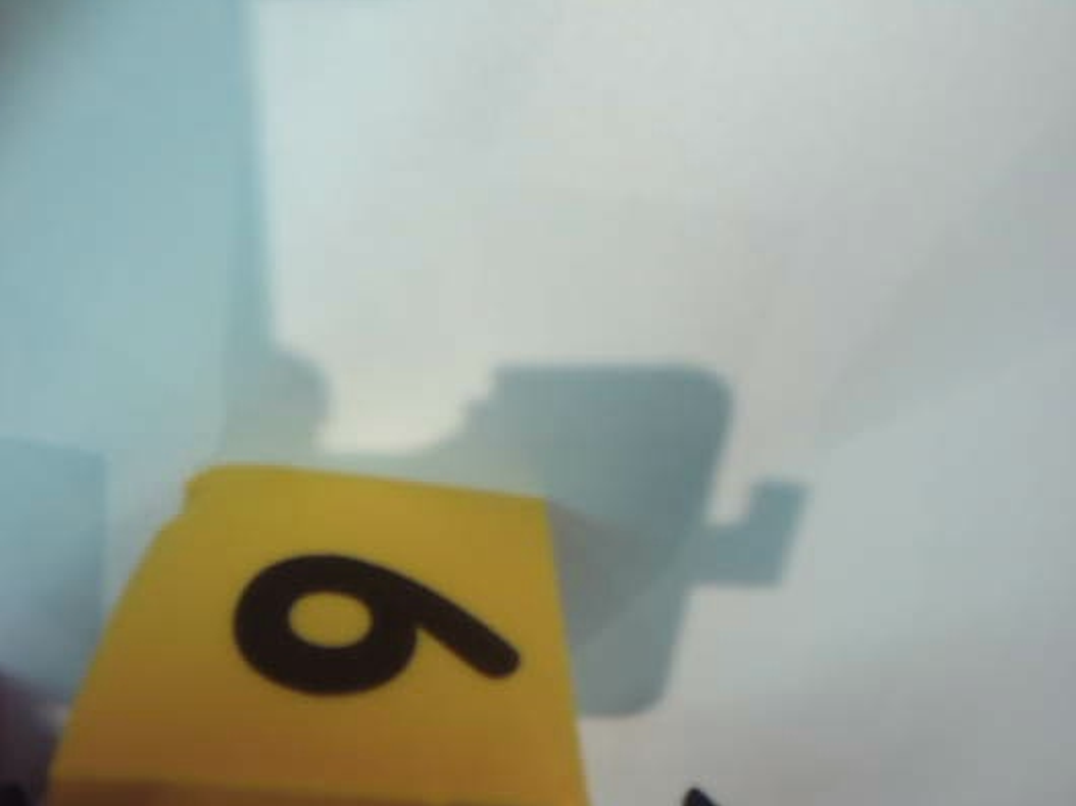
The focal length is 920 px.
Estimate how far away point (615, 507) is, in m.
0.130
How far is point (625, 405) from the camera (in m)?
0.121
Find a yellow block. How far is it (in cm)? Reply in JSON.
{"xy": [325, 676], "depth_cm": 9.2}
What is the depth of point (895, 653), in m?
0.145
